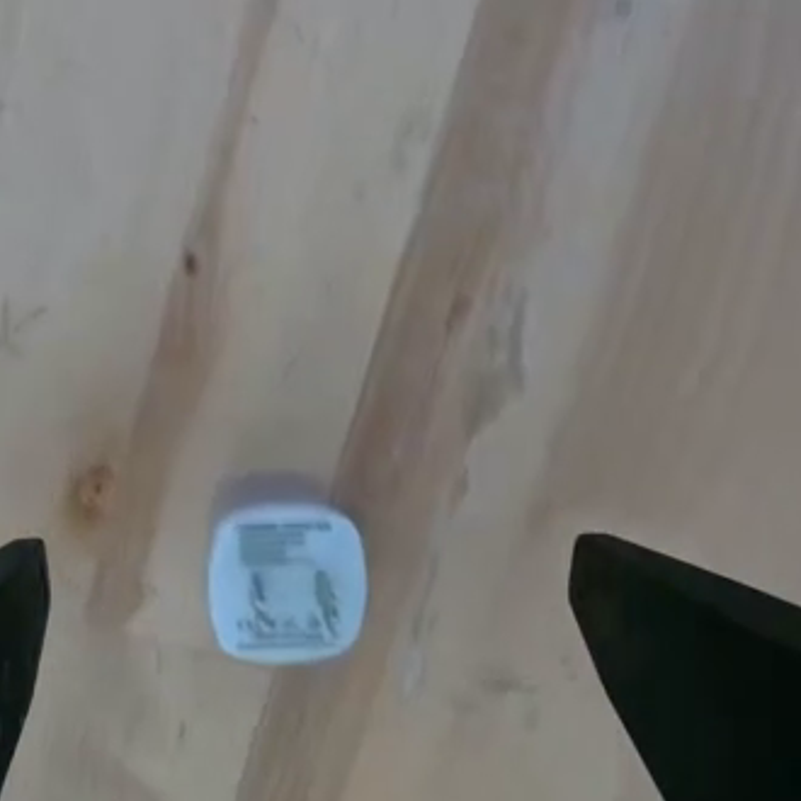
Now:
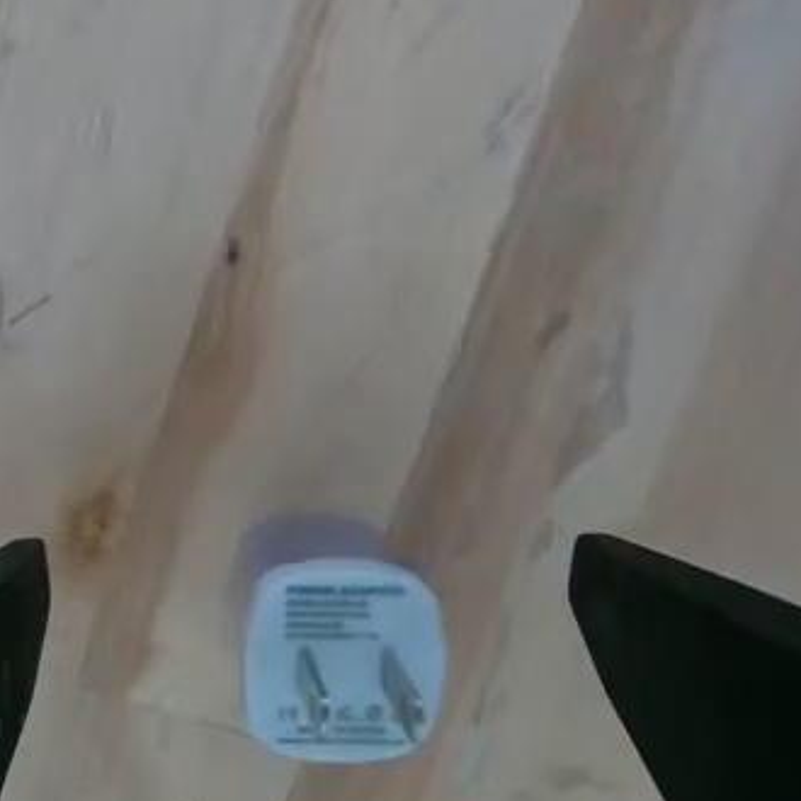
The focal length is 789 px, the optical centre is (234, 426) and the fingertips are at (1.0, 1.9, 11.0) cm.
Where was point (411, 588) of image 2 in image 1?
[337, 522]
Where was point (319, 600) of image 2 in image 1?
[265, 534]
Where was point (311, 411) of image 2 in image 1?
[263, 389]
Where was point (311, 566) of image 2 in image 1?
[260, 509]
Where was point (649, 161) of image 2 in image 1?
[531, 171]
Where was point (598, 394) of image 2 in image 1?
[497, 365]
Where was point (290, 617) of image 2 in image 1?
[243, 549]
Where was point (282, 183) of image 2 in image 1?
[228, 204]
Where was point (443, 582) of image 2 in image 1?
[374, 521]
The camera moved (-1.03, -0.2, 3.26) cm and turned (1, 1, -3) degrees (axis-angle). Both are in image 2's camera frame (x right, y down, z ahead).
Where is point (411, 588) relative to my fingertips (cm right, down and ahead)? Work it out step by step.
In image 1: (337, 522)
Lens distortion: small
With the camera's turn undone = (337, 522) rotated by (-1, -1, 3) degrees = (318, 541)
Shift in x = 318 - 411 = -93 px
Pixels from centre = 318 - 234 = 84 px
Depth = (focal length * move right - pixels from centre * move ahead) / shift = (789 * (-1.03) - 84 * 3.26) / (-93) = (-812.67 - 273.84) / (-93) = -1086.51 / (-93) = 11.7 cm
Right of the camera = (x - centre x) * depth / focal length = (411 - 234) * 11.7 / 789 = 2.6 cm
Down from the camera = (y - centre y) * depth / focal length = (588 - 426) * 11.7 / 789 = 2.4 cm
Offset = (right, down, depth) - fingertips = (2.6, 2.4, 11.7) - (1.0, 1.9, 11.0) = (1.6, 0.5, 0.7) cm
Is that point where the fingertips would close? maybe
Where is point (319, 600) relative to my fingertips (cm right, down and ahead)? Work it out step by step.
In image 1: (265, 534)
Lens distortion: small
With the camera's turn undone = (265, 534) rotated by (-1, -1, 3) degrees = (245, 549)
Shift in x = 245 - 319 = -74 px
Pixels from centre = 245 - 234 = 11 px
Depth = (focal length * move right - pixels from centre * move ahead) / shift = (789 * (-1.03) - 11 * 3.26) / (-74) = (-812.67 - 35.86) / (-74) = -848.53 / (-74) = 11.5 cm
Right of the camera = (x - centre x) * depth / focal length = (319 - 234) * 11.5 / 789 = 1.2 cm
Down from the camera = (y - centre y) * depth / focal length = (600 - 426) * 11.5 / 789 = 2.5 cm
Offset = (right, down, depth) - fingertips = (1.2, 2.5, 11.5) - (1.0, 1.9, 11.0) = (0.2, 0.6, 0.5) cm
Is that point where the fingertips would close? yes
